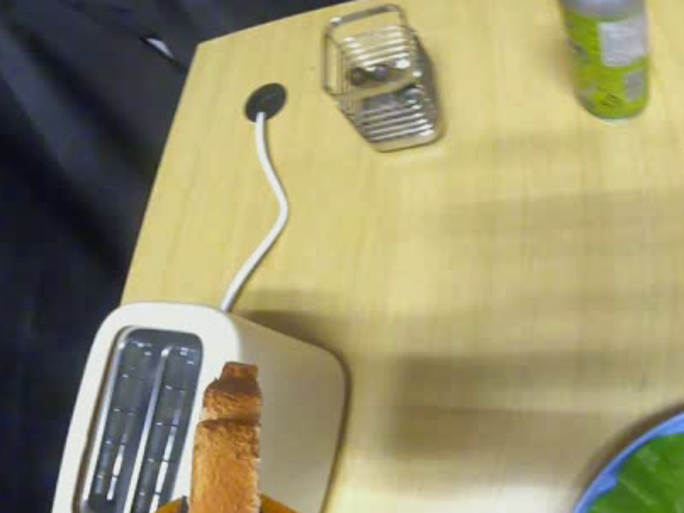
[request] How far into the scene is the spot at pixel (x=494, y=262), counting from the camera?
[reply] Maybe 42.5 cm.
[request] How far back from the lens is the spot at pixel (x=141, y=325)?
[reply] About 34.0 cm.
[request] Which would the camera see as farther away: the spot at pixel (x=282, y=383) or the spot at pixel (x=111, y=265)?
[reply] The spot at pixel (x=111, y=265) is further away.
[request] Is it the case that the spot at pixel (x=642, y=473) lies farther from the camera than the spot at pixel (x=235, y=85)?
[reply] No
[request] Find the distance between the spot at pixel (x=111, y=265) and the spot at pixel (x=494, y=262).
[reply] It comes to 65.5 cm.
[request] Compute the norm of the vector from the spot at pixel (x=235, y=85) to the spot at pixel (x=141, y=325).
[reply] Approximately 43.6 cm.
